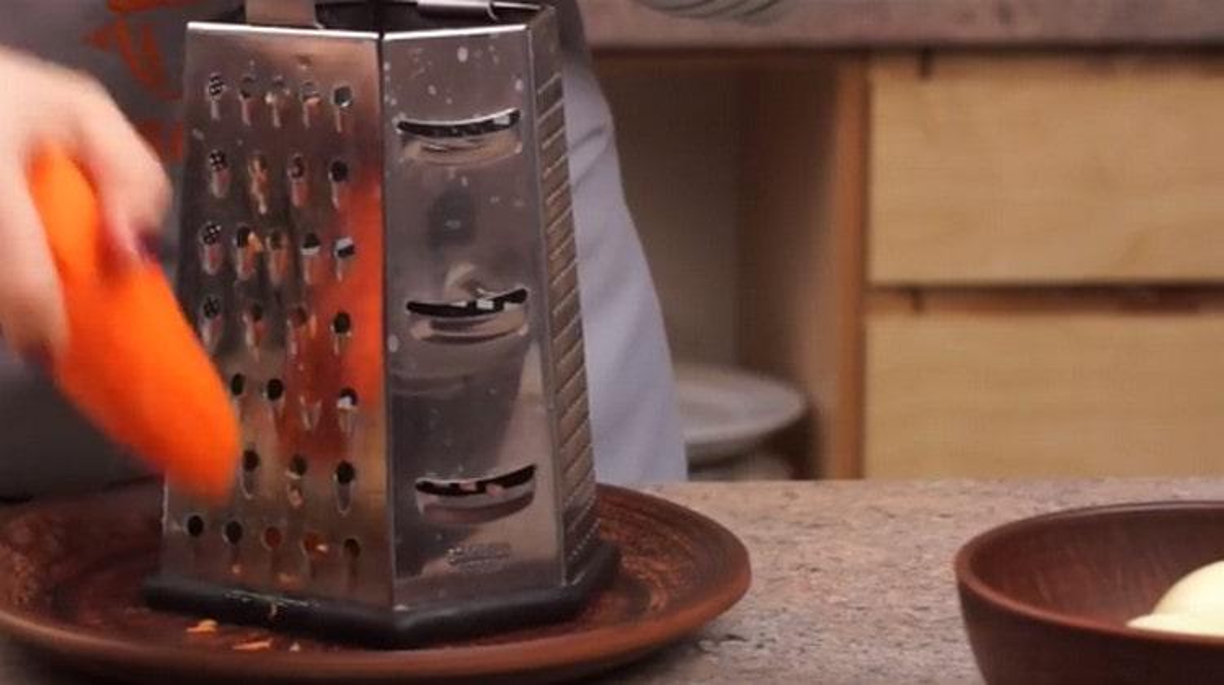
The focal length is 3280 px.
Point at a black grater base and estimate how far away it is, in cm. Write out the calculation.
Pixel: (381, 618)
Edges: (152, 605), (609, 583)
Apparent span = sqrt((609 - 152)**2 + (605 - 583)**2) = 458 px
Physical span ~ 14.0 cm
Depth = focal length * physical span / apparent span = 3280 * 14.0 / 458 = 100.3 cm
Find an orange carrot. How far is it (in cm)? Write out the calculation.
Pixel: (131, 344)
Edges: (36, 162), (212, 494)
Apparent span = sqrt((212 - 36)**2 + (494 - 162)**2) = 376 px
Physical span ~ 10.6 cm
Depth = focal length * physical span / apparent span = 3280 * 10.6 / 376 = 92.5 cm
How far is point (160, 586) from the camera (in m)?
1.024
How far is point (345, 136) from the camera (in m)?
0.997
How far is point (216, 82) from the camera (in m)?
1.020
